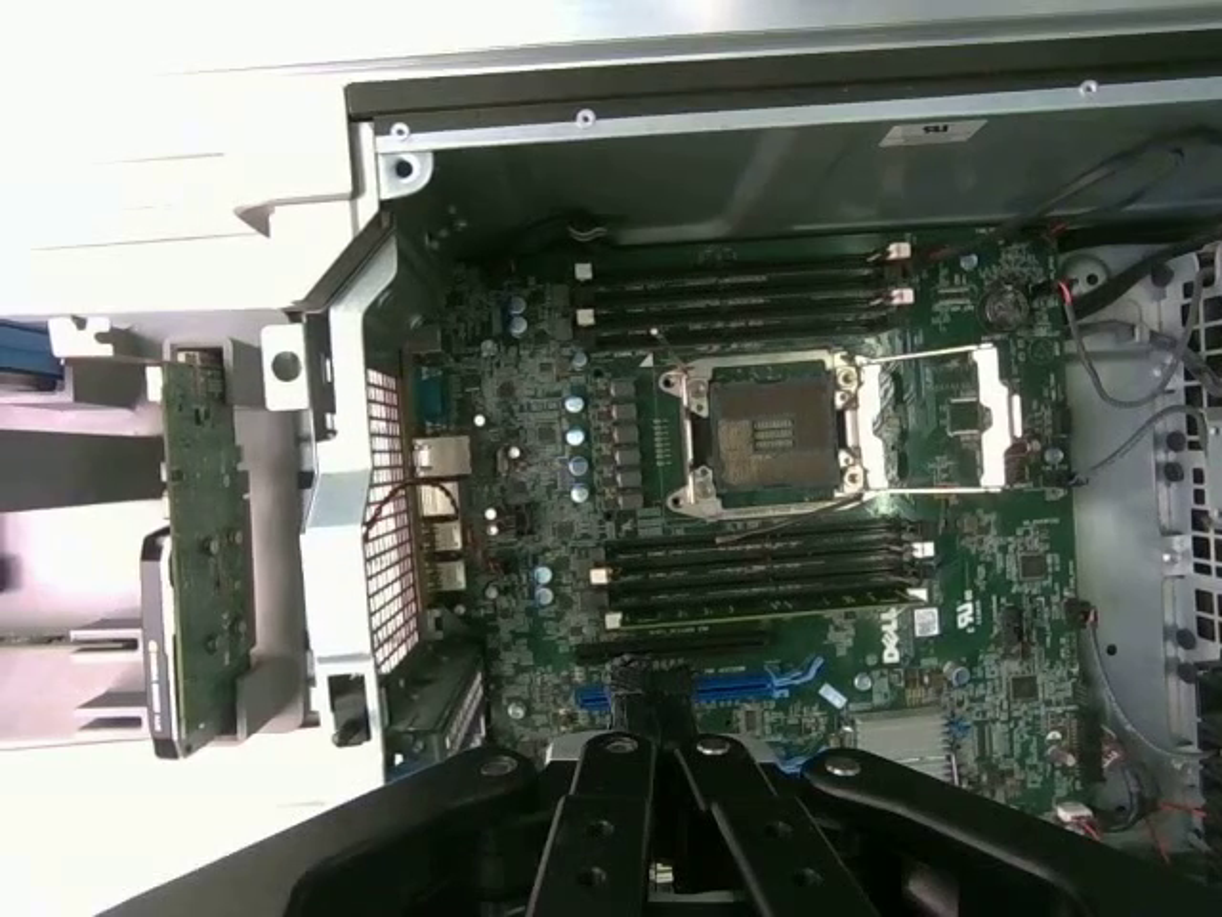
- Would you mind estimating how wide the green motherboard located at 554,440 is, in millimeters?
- About 302 mm.
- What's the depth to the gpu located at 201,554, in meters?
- Approximately 0.305 m.
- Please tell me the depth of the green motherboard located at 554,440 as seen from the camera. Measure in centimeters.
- 35.0 cm.
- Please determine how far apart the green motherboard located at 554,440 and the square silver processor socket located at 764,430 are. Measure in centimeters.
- Close to 9.8 cm.
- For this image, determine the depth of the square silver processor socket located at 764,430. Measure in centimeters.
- I'd say 35.1 cm.
